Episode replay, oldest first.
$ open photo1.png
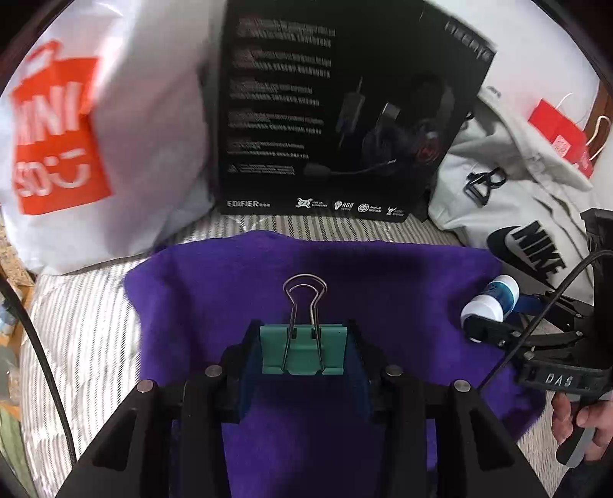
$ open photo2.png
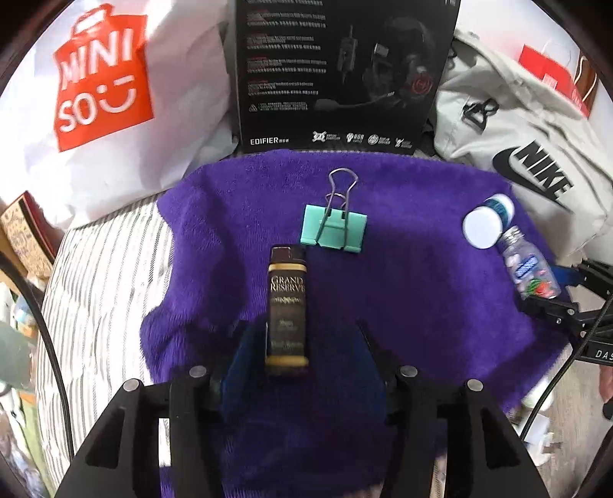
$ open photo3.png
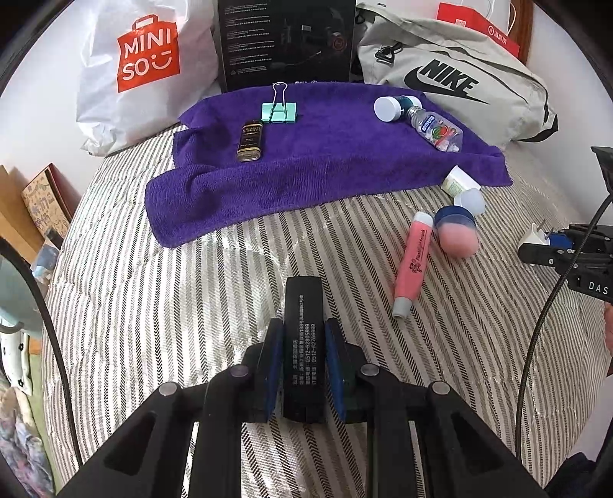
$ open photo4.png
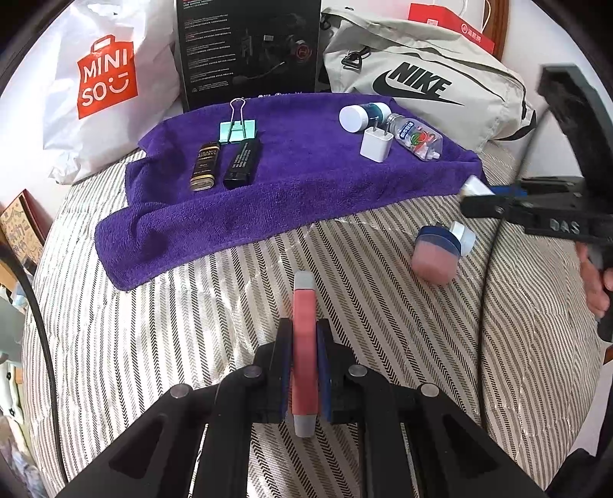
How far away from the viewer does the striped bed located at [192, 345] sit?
about 4.7 inches

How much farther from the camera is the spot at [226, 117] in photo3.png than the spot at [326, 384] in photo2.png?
4.9 inches

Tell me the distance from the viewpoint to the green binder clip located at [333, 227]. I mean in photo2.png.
about 6.1 inches

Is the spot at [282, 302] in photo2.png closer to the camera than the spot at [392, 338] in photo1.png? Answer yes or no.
yes

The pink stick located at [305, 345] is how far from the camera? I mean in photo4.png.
about 4.3 inches

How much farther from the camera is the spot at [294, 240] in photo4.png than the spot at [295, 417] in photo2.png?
2.3 inches

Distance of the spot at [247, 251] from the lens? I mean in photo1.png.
about 6.2 inches

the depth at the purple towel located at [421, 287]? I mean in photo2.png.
about 5.9 inches

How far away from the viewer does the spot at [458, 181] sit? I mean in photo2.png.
about 7.7 inches

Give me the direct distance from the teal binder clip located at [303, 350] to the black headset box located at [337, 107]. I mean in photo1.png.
about 6.4 inches

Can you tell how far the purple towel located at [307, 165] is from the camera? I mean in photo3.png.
about 5.9 inches

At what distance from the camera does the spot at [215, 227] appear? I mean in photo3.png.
about 6.4 inches

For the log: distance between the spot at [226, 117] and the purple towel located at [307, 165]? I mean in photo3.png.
about 7.1 inches

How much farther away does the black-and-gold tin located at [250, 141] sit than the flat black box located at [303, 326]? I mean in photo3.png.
about 3.4 inches

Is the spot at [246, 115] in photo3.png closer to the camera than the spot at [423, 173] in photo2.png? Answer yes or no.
no

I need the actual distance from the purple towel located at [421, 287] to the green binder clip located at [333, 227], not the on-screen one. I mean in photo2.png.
about 3.0 inches

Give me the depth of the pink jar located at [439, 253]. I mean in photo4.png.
about 5.5 inches

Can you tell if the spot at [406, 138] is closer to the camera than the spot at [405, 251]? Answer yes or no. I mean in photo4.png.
no

